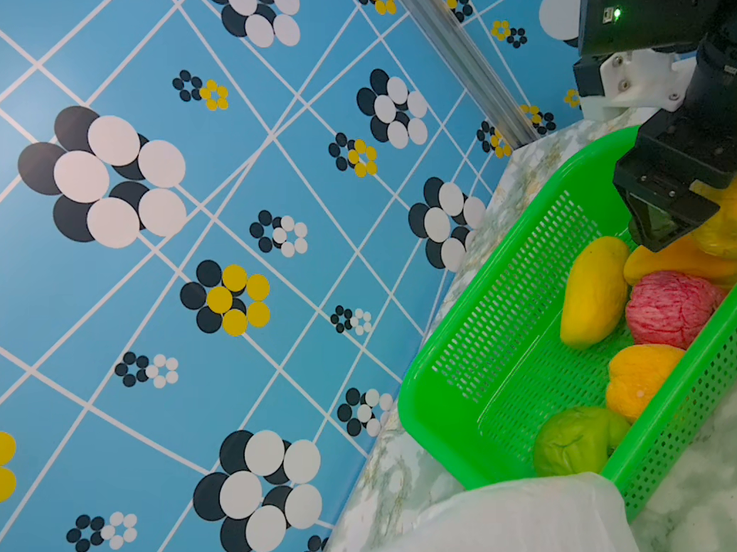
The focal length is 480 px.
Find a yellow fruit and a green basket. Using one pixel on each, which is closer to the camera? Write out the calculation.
Yellow fruit: pixel (597, 288), depth: about 46.1 cm
Green basket: pixel (493, 377), depth: about 54.9 cm
Comparison: 46.1 < 54.9
Closer: yellow fruit
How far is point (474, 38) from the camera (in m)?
0.80
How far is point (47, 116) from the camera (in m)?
0.53
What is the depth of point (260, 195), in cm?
64.7
